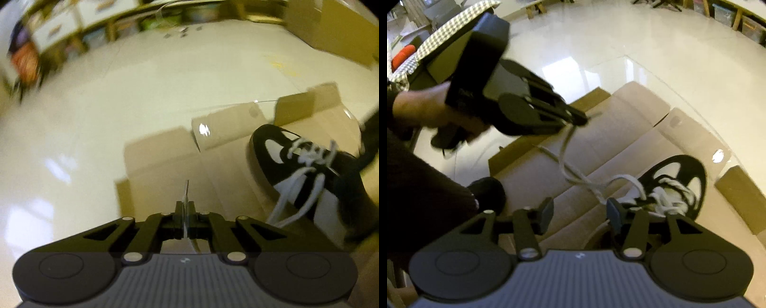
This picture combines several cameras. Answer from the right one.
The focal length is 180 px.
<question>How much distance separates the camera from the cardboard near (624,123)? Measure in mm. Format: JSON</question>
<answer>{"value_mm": 335}</answer>
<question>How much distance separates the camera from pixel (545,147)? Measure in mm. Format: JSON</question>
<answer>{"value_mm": 347}</answer>
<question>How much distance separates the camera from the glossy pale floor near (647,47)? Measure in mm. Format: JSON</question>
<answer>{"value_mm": 489}</answer>
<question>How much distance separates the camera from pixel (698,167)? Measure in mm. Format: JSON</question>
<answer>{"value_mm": 203}</answer>
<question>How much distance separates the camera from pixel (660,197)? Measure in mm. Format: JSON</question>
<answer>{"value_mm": 176}</answer>
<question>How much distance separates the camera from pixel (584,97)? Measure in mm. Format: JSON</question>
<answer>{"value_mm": 352}</answer>
